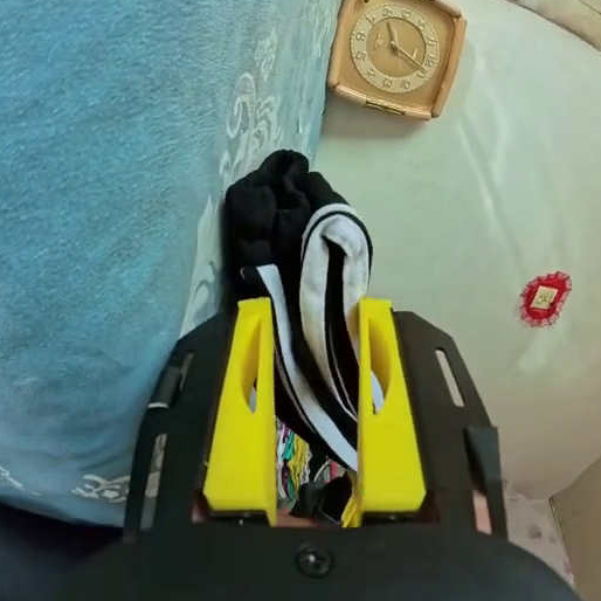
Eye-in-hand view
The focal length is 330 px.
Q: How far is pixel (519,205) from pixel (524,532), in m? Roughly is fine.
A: About 2.58 metres.
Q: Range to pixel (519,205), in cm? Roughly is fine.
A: About 123 centimetres.
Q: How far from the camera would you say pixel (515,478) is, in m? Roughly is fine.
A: About 2.44 metres.
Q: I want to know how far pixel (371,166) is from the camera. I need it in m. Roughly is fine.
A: About 1.23 metres.
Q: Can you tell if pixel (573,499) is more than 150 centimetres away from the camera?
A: Yes.
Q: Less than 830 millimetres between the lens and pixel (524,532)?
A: No.
